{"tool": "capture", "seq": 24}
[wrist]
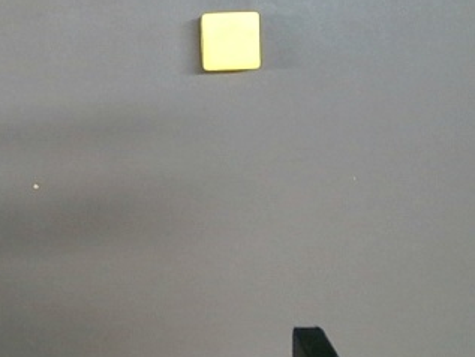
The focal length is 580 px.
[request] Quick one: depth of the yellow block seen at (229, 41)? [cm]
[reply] Roughly 49.8 cm.
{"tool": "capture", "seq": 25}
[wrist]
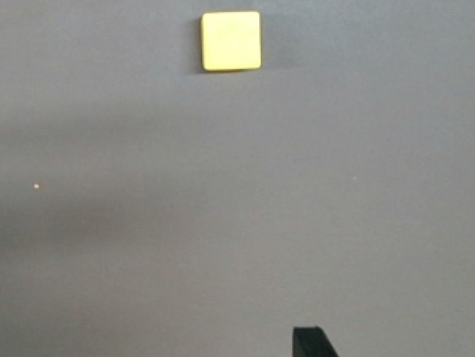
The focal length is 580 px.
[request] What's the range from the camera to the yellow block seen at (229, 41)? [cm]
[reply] Roughly 49.9 cm.
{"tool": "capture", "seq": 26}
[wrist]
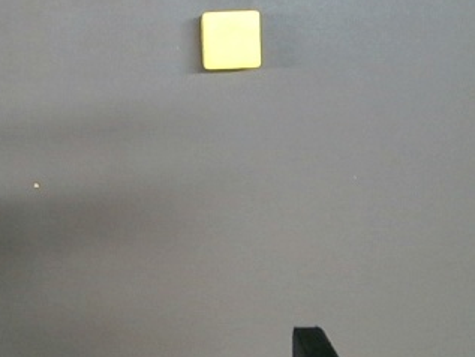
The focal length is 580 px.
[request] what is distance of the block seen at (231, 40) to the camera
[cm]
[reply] Roughly 49.8 cm.
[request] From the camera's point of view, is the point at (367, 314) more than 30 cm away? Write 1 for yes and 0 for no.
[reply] 1
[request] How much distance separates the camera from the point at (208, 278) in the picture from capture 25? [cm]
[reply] Roughly 59.7 cm.
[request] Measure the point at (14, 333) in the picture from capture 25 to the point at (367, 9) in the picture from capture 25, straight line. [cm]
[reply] Roughly 47.9 cm.
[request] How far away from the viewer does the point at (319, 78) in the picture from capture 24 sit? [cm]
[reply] Roughly 56.1 cm.
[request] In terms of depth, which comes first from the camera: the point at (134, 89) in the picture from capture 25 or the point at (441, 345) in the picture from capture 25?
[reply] The point at (134, 89) in the picture from capture 25.
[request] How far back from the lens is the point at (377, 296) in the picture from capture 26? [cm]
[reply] Roughly 61.5 cm.
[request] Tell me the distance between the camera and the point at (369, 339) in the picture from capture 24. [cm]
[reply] Roughly 62.5 cm.
